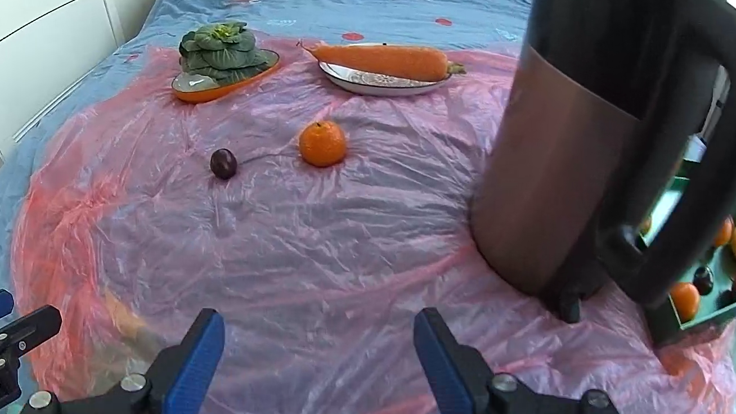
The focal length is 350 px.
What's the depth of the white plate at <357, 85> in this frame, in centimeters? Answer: 40.0 cm
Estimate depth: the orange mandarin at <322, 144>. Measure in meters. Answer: 0.310 m
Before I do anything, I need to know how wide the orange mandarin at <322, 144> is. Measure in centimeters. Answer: 4.6 cm
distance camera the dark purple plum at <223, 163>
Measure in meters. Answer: 0.316 m
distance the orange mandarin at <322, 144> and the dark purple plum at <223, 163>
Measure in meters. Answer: 0.094 m
